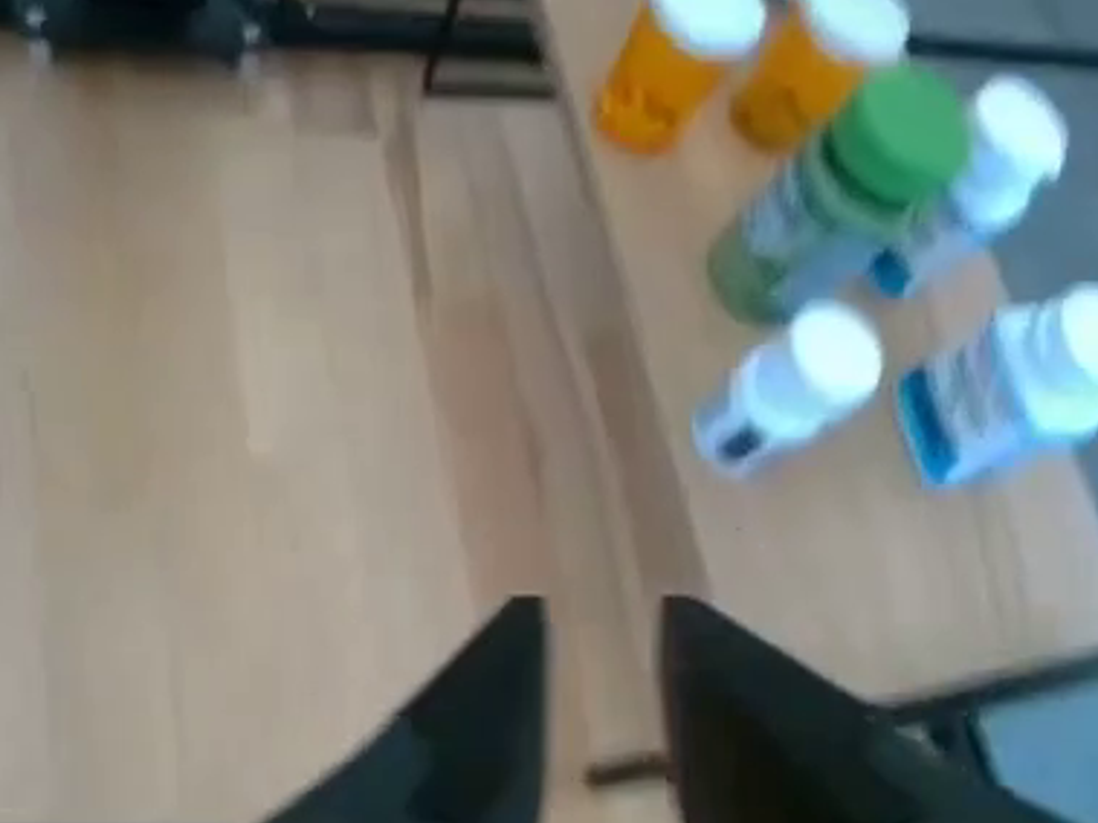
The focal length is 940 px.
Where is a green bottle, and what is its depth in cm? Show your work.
Position in the image: (873, 166)
Endpoints: (796, 156), (886, 243)
Span in pixels = √((886 - 796)² + (243 - 156)²) = 125 px
Real span ≈ 4.3 cm
Distance from the camera = focal length · real span / span in pixels = 940 · 4.3 / 125 = 32.3 cm
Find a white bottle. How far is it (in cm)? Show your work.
Position in the image: (809, 375)
Endpoints: (708, 457), (870, 325)
Span in pixels = √((870 - 708)² + (457 - 325)²) = 209 px
Real span ≈ 7.1 cm
Distance from the camera = focal length · real span / span in pixels = 940 · 7.1 / 209 = 31.9 cm
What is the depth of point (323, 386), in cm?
46.9
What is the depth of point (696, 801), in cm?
9.0
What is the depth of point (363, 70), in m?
0.548
